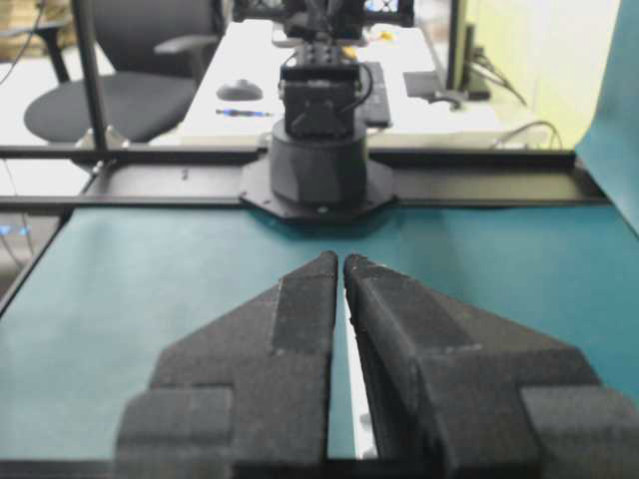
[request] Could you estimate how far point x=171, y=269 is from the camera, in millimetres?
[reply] 717 mm
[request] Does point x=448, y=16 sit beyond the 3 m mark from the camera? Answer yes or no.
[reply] no
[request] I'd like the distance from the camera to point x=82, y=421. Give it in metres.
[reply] 0.522 m
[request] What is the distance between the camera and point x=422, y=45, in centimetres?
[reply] 162.7 cm
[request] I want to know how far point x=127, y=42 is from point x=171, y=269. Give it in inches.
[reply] 66.6 in
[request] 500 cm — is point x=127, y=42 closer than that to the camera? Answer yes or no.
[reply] yes
